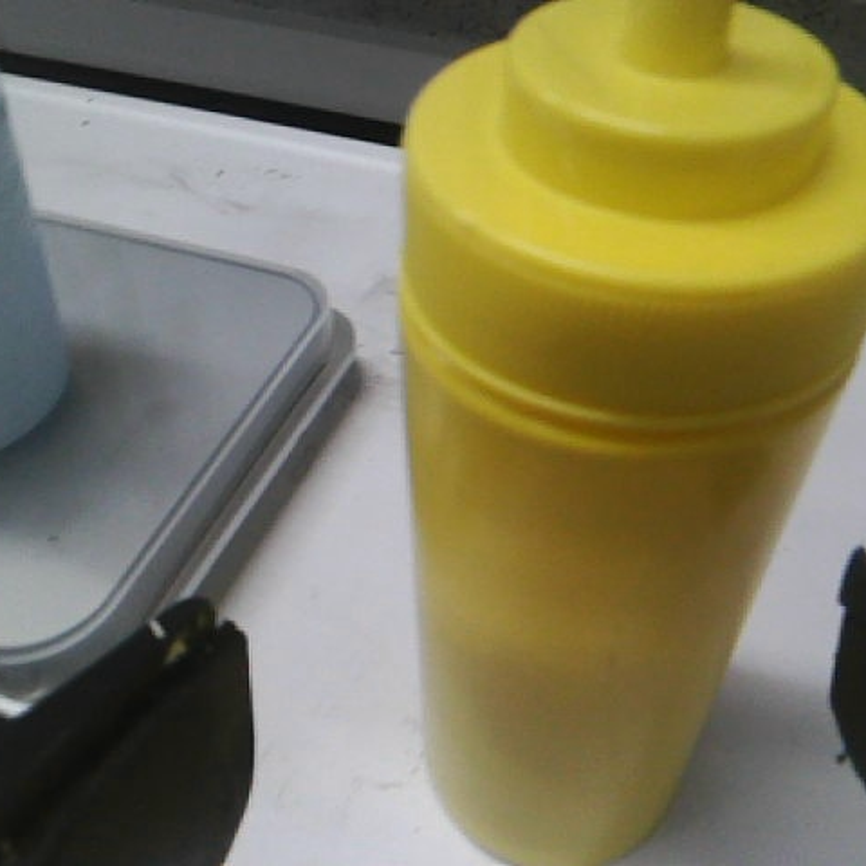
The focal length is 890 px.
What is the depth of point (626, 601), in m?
0.127
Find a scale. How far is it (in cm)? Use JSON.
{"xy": [211, 365], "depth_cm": 26.2}
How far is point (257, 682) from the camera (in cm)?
23.2
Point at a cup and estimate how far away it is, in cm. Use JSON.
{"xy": [8, 370], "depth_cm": 22.0}
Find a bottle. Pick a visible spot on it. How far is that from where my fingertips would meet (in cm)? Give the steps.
Where the fingertips would meet: at (540, 655), depth ≈ 11.7 cm
Bottle: at (657, 202), depth ≈ 9.5 cm
Ahead = object depth - fingertip depth = 9.5 - 11.7 = -2.2 cm
Right of the fingertips ≈ 1.2 cm
Down from the fingertips ≈ -5.4 cm
Straight-line distance = √(ahead² + right² + down²) = √((-2.2)² + 1.2² + (-5.4)²) = 6.0 cm
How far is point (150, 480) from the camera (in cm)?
23.1
